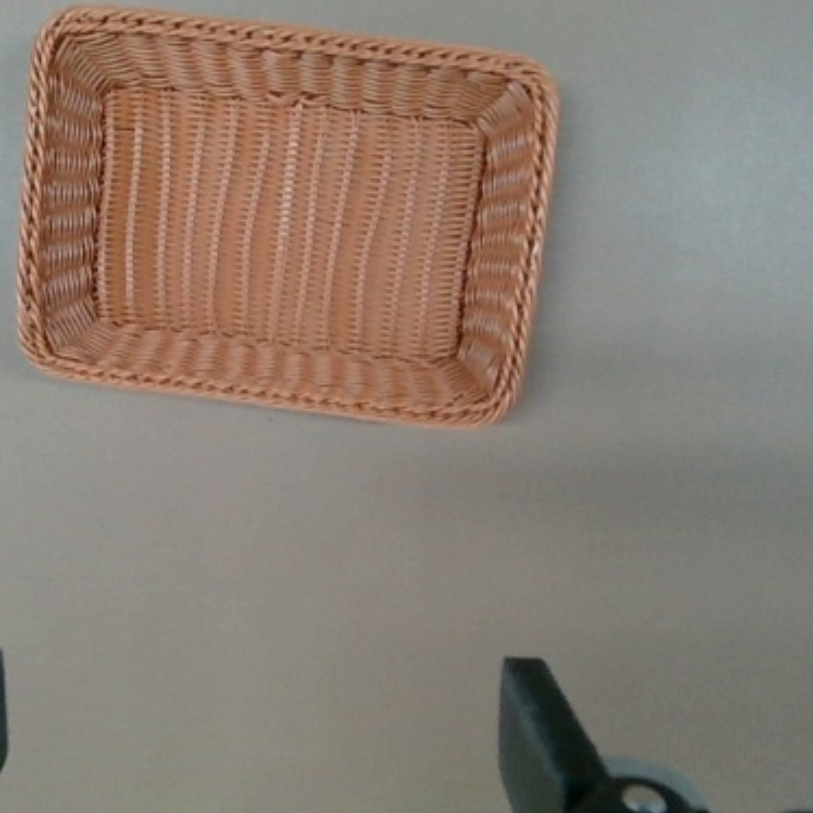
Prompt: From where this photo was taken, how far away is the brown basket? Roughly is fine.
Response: about 0.61 meters

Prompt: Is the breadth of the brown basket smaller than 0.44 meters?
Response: yes

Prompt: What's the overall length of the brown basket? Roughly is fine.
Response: about 0.34 meters

